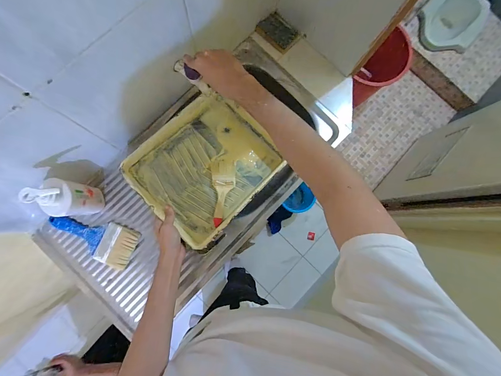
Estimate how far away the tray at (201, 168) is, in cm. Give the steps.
Edges: (156, 215), (253, 118)
Physical size across the view: about 35.2 cm
Apparent size = sqrt((253 - 156)^2 + (215 - 118)^2) = 137 px
Focal length: about 250 px
Distance from the camera = focal length * physical size / apparent size = 250 * 35.2 / 137 = 64.2 cm
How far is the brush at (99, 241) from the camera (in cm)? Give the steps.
Edges: (49, 217), (131, 258)
Physical size across the view: about 23.1 cm
Apparent size = sqrt((131 - 49)^2 + (258 - 217)^2) = 92 px
Distance from the camera = focal length * physical size / apparent size = 250 * 23.1 / 92 = 62.8 cm
